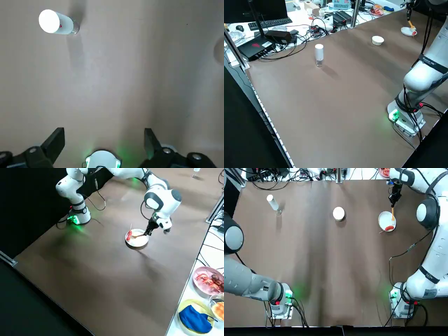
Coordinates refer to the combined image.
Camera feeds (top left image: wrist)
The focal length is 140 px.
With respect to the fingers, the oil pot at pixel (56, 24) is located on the left.
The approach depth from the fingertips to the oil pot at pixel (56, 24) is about 23.6cm.
